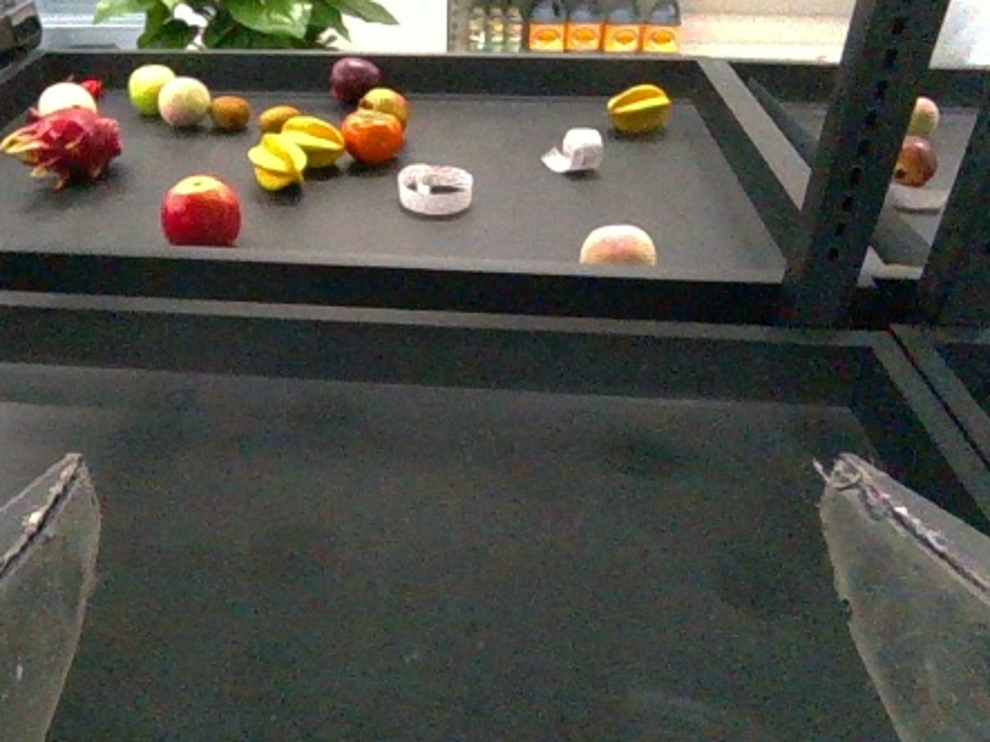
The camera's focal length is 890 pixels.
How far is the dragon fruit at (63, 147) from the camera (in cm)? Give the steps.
Physical size ~ 14.2 cm
Opposite edges: (19, 159), (119, 134)
Size in the image = sqrt((119 - 19)**2 + (159 - 134)**2) = 103 px
Depth = focal length * physical size / size in the image = 890 * 14.2 / 103 = 122.7 cm
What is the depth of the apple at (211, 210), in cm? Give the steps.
Physical size ~ 9.4 cm
Opposite edges: (162, 210), (240, 210)
Size in the image = 240 - 162 = 78 px
Depth = focal length * physical size / size in the image = 890 * 9.4 / 78 = 107.3 cm
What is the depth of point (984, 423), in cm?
69.2
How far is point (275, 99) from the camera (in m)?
1.55
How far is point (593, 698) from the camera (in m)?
0.56
